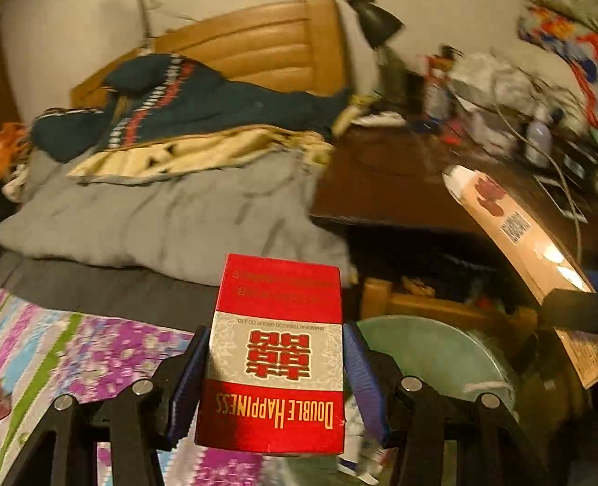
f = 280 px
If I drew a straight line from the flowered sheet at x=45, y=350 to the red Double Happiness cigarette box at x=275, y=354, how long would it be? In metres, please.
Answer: Around 0.579 metres, point to point.
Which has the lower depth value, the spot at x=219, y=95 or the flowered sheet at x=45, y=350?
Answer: That's the flowered sheet at x=45, y=350.
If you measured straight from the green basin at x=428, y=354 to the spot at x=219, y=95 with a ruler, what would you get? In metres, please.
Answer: Best guess: 0.816 metres.
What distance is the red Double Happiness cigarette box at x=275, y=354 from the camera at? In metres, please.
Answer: The red Double Happiness cigarette box at x=275, y=354 sits about 0.099 metres away.
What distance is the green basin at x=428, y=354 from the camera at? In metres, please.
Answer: Around 0.310 metres.
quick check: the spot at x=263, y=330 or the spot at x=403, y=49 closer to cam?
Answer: It looks like the spot at x=263, y=330 is nearer.
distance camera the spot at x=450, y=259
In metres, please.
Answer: The camera is 0.520 metres from the spot at x=450, y=259.
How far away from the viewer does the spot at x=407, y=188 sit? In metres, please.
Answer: Roughly 0.442 metres from the viewpoint.
